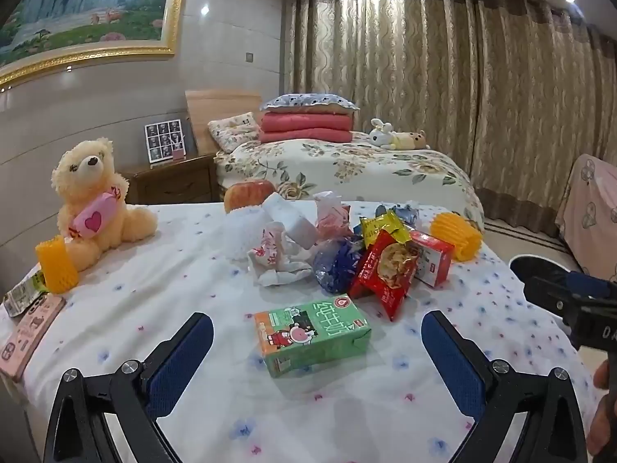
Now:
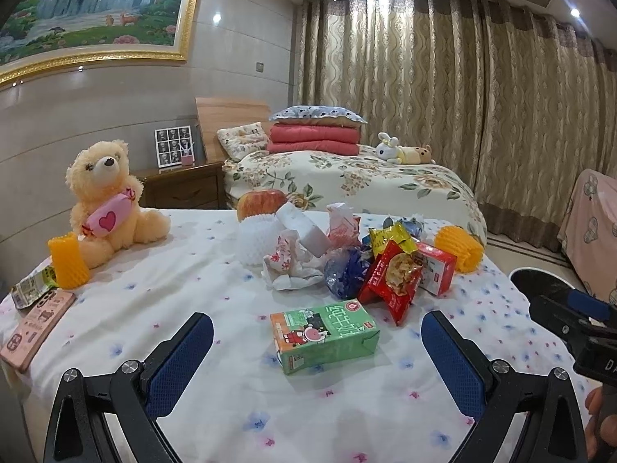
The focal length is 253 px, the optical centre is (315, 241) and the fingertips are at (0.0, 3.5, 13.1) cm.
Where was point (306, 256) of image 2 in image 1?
[293, 248]
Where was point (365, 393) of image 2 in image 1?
[356, 397]
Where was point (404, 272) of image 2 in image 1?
[397, 264]
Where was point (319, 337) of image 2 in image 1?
[305, 338]
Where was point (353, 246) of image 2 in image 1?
[343, 237]
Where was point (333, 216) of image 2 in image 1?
[320, 206]
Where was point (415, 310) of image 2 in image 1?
[410, 303]
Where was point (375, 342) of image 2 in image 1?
[366, 340]
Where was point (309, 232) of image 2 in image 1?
[296, 224]
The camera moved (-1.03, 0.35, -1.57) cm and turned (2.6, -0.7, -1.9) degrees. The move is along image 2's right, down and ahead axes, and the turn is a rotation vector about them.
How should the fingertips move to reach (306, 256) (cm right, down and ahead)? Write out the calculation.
Match in image 1: (293, 248)
Lens distortion: small
Without the rotation = (293, 248) rotated by (-2.6, 0.7, 1.9) degrees = (296, 259)
Disparity in x = 296 - 306 = -10 px
Pixels from centre = 296 - 315 = -19 px
Depth = (focal length * move right - pixels from centre * move ahead) / disparity = (253 * (-1.03) - (-19) * (-1.57)) / (-10) = (-260.59 - 29.83) / (-10) = -290.42 / (-10) = 29.0 cm
Right of the camera = (x - centre x) * depth / focal length = (306 - 315) * 29.0 / 253 = -1.0 cm
Down from the camera = (y - centre y) * depth / focal length = (256 - 241) * 29.0 / 253 = 1.7 cm
Offset = (right, down, depth) - fingertips = (-1.0, 1.7, 29.0) - (0.0, 3.5, 13.1) = (-1.0, -1.8, 15.9) cm
Would the fingertips close on that exact spot? no
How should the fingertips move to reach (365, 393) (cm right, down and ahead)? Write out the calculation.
Match in image 1: (356, 397)
Lens distortion: noticeable, but triangulation still works here
Without the rotation = (356, 397) rotated by (-2.6, 0.7, 1.9) degrees = (355, 415)
Disparity in y = 415 - 393 = 22 px
Pixels from centre = 415 - 241 = 174 px
Depth = (focal length * move down - pixels from centre * move ahead) / disparity = (253 * 0.35 - 174 * (-1.57)) / 22 = (88.55 - (-273.18)) / 22 = 361.73 / 22 = 16.4 cm
Right of the camera ~ 3.8 cm
Down from the camera ~ 11.5 cm
Offset = (right, down, depth) - fingertips = (3.8, 11.5, 16.4) - (0.0, 3.5, 13.1) = (3.8, 8.0, 3.3) cm
Would the fingertips close on that exact spot? no
